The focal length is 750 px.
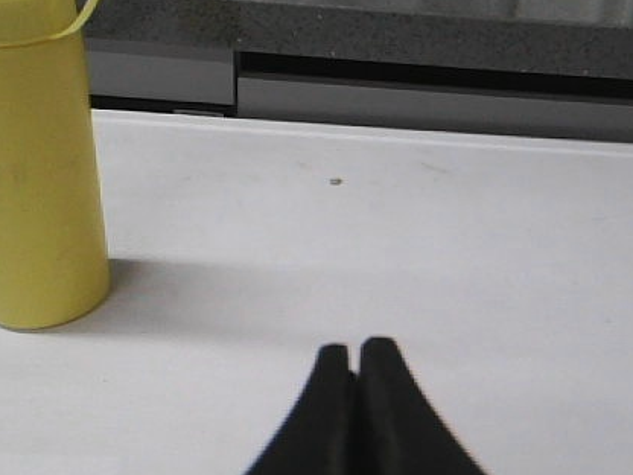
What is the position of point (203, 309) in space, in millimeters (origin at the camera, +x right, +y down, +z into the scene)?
(-58, 37, 394)

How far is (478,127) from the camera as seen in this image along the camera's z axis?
591 mm

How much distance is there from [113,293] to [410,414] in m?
0.332

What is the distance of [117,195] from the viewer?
1.599 ft

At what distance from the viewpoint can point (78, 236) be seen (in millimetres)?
359

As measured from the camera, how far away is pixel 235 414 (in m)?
0.335

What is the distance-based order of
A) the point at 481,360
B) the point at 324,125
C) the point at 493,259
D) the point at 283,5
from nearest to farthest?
the point at 481,360
the point at 493,259
the point at 283,5
the point at 324,125

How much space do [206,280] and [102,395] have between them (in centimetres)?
9.3

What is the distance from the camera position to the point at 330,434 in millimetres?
87

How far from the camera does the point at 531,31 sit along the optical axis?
53.0 centimetres

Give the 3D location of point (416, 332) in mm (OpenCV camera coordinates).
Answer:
(51, 49, 386)

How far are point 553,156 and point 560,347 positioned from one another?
0.727ft

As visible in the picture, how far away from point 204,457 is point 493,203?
269mm

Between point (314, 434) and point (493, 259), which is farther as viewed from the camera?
point (493, 259)

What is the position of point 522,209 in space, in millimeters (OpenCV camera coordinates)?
(137, -19, 493)

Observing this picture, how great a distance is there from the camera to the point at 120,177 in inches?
19.92

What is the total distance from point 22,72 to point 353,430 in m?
0.258

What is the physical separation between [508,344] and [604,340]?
2.04 inches

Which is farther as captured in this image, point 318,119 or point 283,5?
point 318,119

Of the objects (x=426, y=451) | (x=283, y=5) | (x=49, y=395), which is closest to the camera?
(x=426, y=451)

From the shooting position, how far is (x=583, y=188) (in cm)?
52.0

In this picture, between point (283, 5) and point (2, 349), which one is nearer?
point (2, 349)

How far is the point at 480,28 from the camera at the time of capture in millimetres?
531
